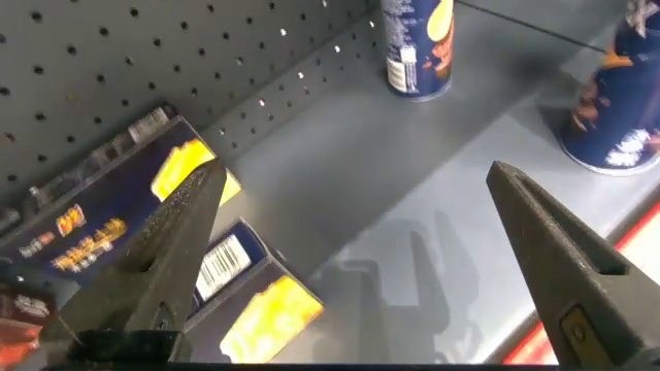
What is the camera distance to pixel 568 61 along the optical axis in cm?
31.9

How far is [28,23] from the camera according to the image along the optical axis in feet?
0.707

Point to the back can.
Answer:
(419,46)

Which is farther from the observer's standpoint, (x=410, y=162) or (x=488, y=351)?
(x=410, y=162)

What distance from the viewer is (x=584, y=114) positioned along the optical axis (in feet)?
0.817

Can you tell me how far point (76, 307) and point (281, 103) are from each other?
316 mm

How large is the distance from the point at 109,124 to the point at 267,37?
0.513ft

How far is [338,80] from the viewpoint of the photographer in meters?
0.389

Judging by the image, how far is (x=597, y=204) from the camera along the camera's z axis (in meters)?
0.243

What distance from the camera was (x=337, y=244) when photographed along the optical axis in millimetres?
282

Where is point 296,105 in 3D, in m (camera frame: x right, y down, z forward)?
(-0.035, -0.092, 0.373)

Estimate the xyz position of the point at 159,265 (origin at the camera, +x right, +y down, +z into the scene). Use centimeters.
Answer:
(-4.0, 1.8, 7.9)

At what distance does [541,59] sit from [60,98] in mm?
424

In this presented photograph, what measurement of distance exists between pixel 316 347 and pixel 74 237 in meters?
0.205

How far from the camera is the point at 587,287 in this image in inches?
2.90

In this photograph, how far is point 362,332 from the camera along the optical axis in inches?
9.45

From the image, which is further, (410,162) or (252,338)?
(410,162)
